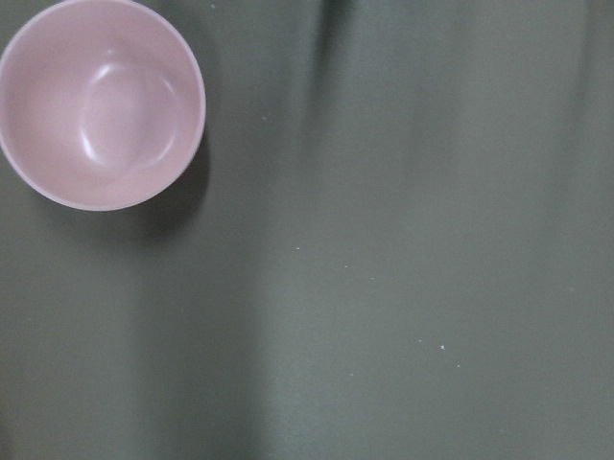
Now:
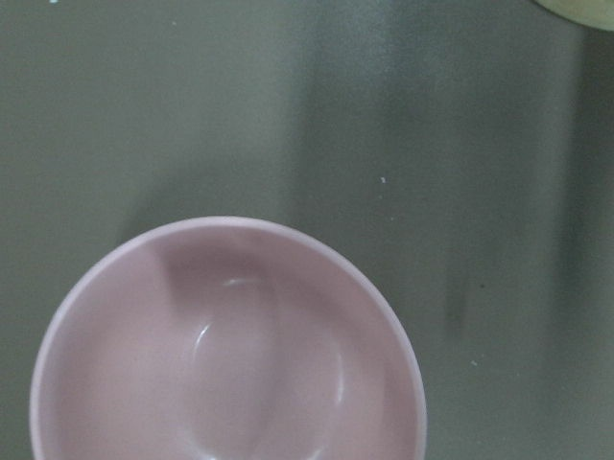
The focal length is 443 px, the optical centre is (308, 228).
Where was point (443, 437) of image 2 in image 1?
[245, 161]
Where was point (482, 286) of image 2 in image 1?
[268, 70]
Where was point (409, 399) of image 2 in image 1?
[200, 99]
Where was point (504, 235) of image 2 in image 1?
[281, 39]
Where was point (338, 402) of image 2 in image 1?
[180, 137]
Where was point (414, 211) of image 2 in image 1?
[229, 24]
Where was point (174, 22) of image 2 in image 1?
out of view
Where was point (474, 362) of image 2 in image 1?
[263, 116]
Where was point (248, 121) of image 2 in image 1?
out of view
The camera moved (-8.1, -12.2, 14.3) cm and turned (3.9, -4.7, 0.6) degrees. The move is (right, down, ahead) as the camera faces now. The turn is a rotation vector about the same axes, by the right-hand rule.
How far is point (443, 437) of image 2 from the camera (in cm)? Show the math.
In image 1: (245, 161)
Lens distortion: small
With the camera's turn undone = (245, 161) rotated by (-3.9, 4.7, -0.6) degrees = (282, 192)
Parallax in y = 192 - 437 = -245 px
Pixels from centre = 192 - 228 = -36 px
Depth = (focal length * move down - pixels from centre * move ahead) / parallax = (443 * (-12.2) - (-36) * 14.3) / (-245) = (-5404.6 - (-514.8)) / (-245) = -4889.8 / (-245) = 20.0 cm
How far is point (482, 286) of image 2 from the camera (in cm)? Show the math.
In image 1: (268, 70)
Lens distortion: small
With the camera's turn undone = (268, 70) rotated by (-3.9, 4.7, -0.6) degrees = (303, 104)
Parallax in y = 104 - 286 = -182 px
Pixels from centre = 104 - 228 = -124 px
Depth = (focal length * move down - pixels from centre * move ahead) / parallax = (443 * (-12.2) - (-124) * 14.3) / (-182) = (-5404.6 - (-1773.2)) / (-182) = -3631.4 / (-182) = 20.0 cm
